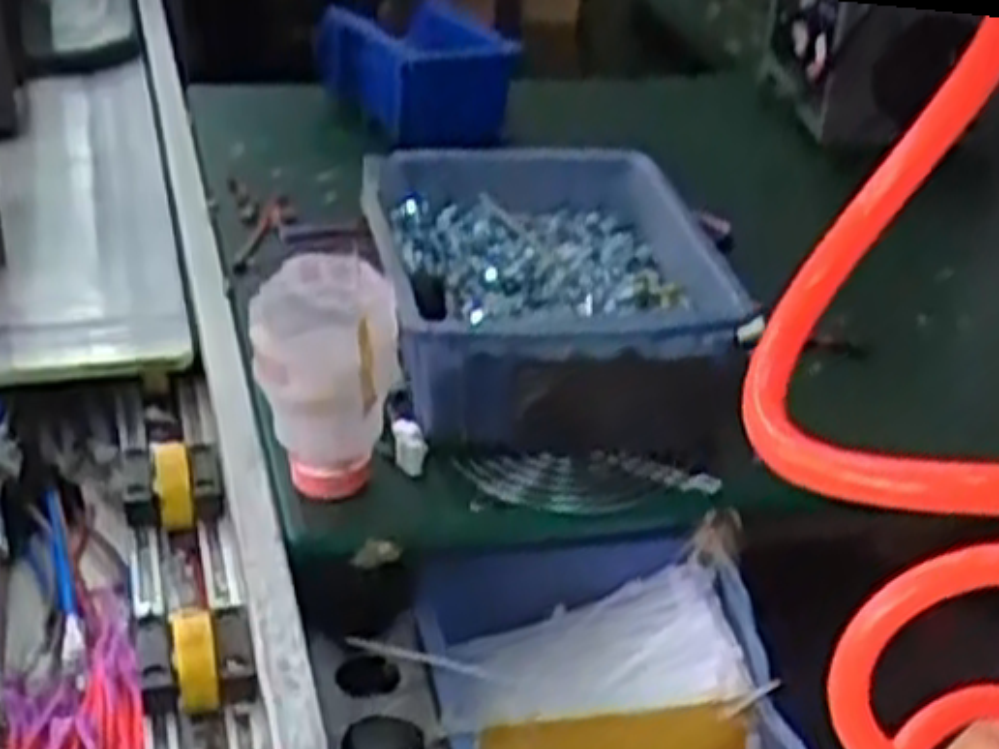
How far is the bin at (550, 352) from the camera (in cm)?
83.2
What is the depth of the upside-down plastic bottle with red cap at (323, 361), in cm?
69.0
